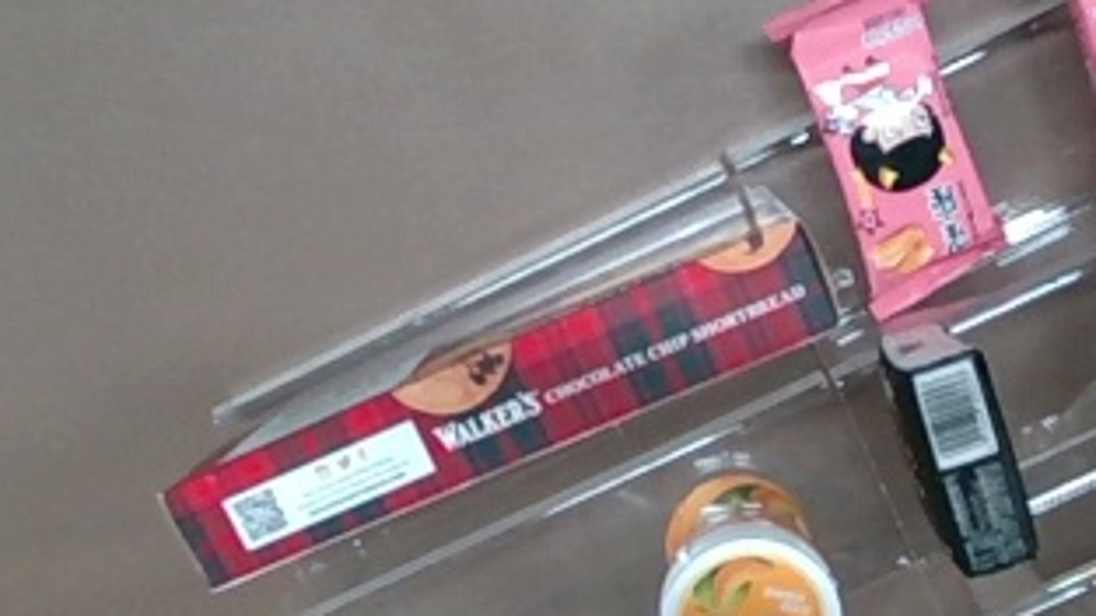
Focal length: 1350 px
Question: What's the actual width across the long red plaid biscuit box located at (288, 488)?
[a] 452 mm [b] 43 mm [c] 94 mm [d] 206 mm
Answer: [b]

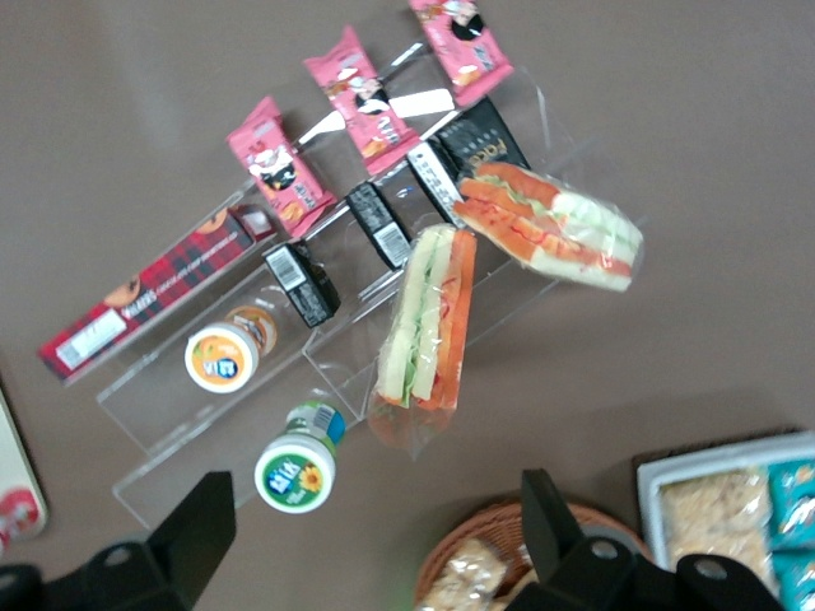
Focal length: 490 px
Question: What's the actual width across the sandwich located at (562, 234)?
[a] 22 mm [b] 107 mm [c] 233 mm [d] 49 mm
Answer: [d]

